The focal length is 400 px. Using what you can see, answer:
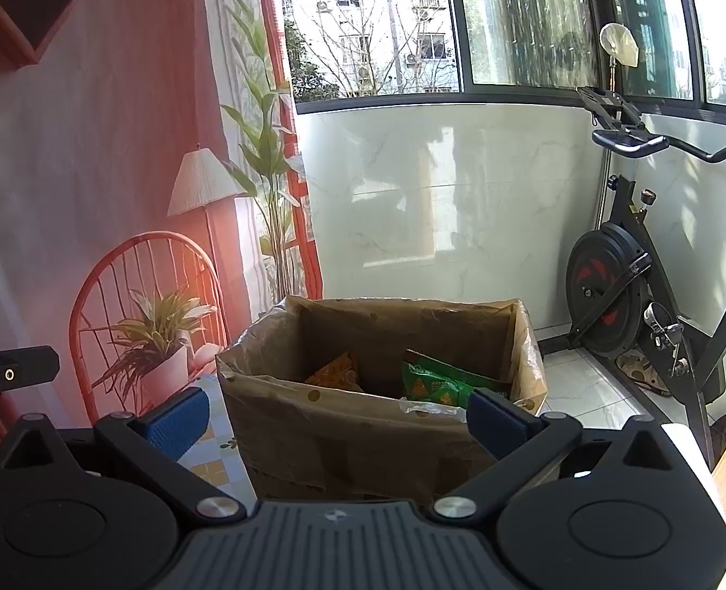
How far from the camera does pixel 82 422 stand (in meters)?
0.527

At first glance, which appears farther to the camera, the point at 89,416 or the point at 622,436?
the point at 89,416

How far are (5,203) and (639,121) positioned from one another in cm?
163.5

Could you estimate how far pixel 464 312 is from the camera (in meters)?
0.475

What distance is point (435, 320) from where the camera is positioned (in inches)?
19.19

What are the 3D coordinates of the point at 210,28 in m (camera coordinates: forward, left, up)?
(0.736, 0.339, 0.617)

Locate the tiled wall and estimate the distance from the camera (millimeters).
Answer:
[448, 194], 1452 millimeters

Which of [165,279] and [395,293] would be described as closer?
[165,279]

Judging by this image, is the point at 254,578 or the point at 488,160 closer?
the point at 254,578

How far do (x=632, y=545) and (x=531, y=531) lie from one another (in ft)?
0.056

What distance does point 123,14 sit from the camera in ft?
1.652

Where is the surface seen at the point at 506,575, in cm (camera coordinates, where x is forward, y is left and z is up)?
(4.2, -2.0, -3.7)

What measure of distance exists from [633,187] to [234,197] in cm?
122.8

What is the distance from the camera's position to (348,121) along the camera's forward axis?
1290 millimetres

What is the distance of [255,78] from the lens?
3.028 feet

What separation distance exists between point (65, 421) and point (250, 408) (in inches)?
15.50

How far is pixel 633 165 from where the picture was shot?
1056 millimetres

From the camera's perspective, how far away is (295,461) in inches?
14.99
